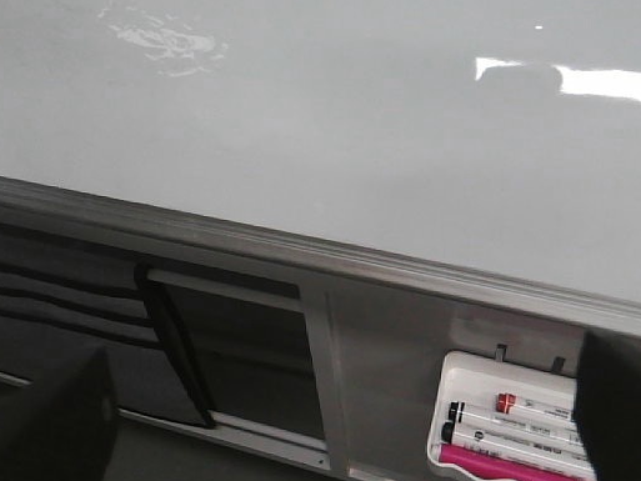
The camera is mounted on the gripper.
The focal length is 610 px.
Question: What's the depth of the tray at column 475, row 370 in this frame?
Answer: 45 centimetres, roughly.

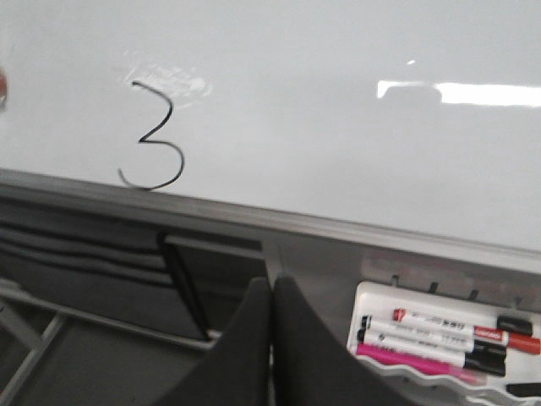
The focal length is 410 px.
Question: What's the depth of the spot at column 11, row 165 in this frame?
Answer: 46 centimetres, roughly.

